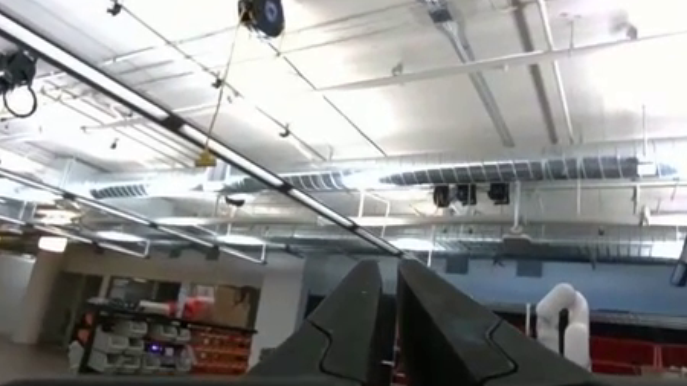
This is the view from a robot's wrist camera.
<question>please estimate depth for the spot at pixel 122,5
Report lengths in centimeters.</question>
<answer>344.3 cm</answer>
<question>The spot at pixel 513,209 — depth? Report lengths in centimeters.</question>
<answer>533.8 cm</answer>
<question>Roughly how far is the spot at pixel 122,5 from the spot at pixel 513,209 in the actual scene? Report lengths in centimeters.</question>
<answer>414.9 cm</answer>
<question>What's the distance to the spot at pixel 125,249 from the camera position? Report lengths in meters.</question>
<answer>6.085 m</answer>
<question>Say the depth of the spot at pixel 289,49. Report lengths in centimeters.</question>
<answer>366.4 cm</answer>
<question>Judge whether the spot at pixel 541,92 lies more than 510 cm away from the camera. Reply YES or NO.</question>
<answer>NO</answer>
